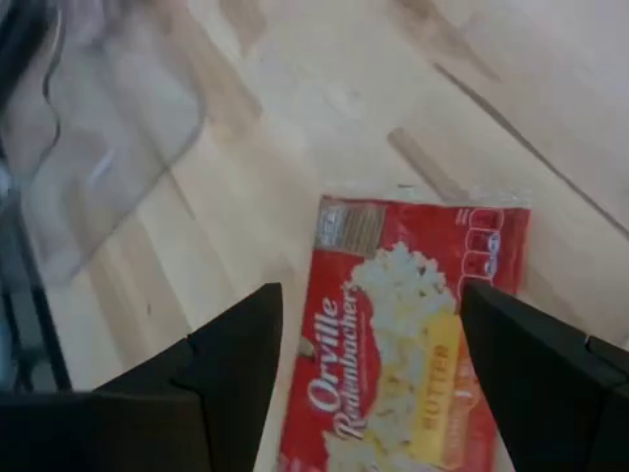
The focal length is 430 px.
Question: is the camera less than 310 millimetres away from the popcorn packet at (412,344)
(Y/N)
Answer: Y.

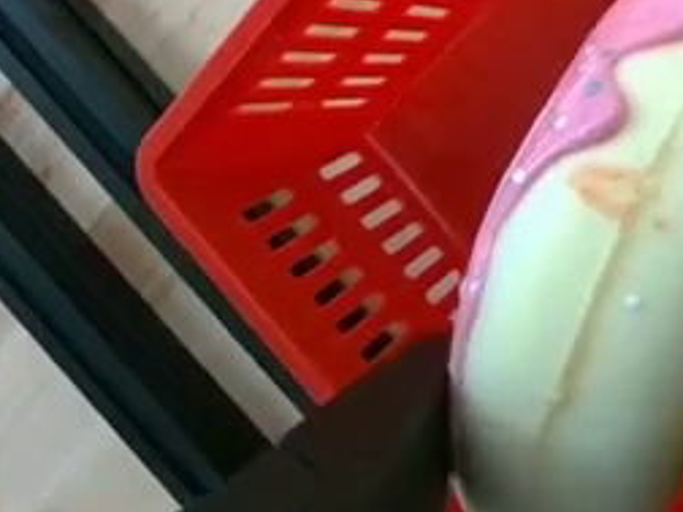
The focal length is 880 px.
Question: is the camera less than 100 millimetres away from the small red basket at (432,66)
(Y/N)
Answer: N.

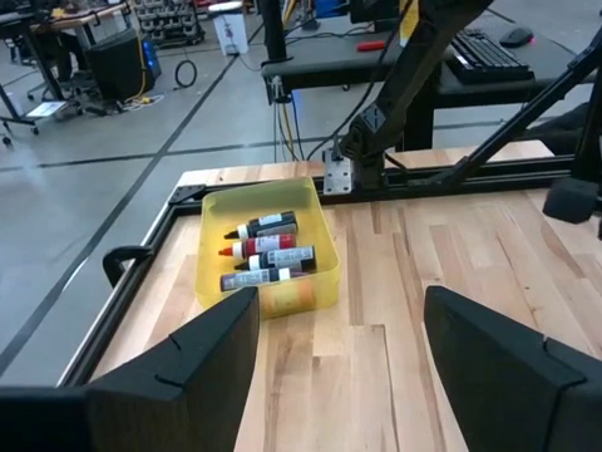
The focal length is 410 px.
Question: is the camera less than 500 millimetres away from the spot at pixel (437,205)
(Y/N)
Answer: N.

